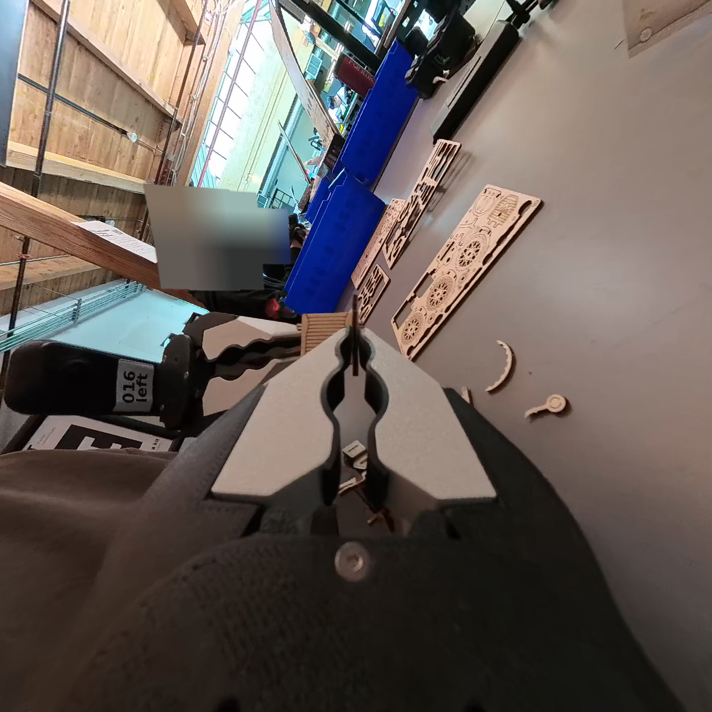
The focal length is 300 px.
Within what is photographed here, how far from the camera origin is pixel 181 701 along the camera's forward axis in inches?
1.46

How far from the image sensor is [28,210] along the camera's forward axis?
155.8 centimetres

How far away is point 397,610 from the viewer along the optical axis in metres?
0.045

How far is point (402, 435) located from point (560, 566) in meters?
0.038

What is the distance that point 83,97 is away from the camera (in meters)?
3.363

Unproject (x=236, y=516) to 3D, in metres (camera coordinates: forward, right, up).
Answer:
(0.060, -0.024, -0.032)

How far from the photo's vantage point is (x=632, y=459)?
0.116 metres

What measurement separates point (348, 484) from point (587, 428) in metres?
0.209

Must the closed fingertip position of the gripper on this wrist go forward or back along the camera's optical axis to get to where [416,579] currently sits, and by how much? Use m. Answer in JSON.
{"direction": "back", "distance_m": 0.105}

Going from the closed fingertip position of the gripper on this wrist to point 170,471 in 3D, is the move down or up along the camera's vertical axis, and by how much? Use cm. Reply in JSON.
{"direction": "down", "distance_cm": 4.1}

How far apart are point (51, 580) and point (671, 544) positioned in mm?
335

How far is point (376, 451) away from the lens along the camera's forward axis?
0.243 feet

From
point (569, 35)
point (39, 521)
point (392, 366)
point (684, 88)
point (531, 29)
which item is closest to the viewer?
point (392, 366)

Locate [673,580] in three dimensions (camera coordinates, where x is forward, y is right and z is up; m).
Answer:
(0.095, 0.102, -0.072)

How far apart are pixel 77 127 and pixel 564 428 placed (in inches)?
212.37

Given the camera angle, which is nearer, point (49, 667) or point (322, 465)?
point (322, 465)

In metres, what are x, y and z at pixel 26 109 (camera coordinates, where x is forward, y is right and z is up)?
(2.822, -3.112, 2.331)

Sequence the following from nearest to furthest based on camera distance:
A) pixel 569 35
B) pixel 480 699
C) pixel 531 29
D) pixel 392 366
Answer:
pixel 480 699
pixel 392 366
pixel 569 35
pixel 531 29

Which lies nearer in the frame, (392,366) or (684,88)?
(392,366)

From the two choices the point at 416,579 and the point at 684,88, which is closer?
the point at 416,579

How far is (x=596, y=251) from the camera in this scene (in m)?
0.162

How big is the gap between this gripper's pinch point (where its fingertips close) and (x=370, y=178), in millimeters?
794

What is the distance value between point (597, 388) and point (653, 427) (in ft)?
0.086

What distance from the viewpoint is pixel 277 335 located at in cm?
18.0

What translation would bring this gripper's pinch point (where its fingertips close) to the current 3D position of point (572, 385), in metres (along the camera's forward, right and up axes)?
(-0.006, 0.106, -0.029)

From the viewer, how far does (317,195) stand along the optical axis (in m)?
1.537

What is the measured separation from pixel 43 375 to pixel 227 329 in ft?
0.343
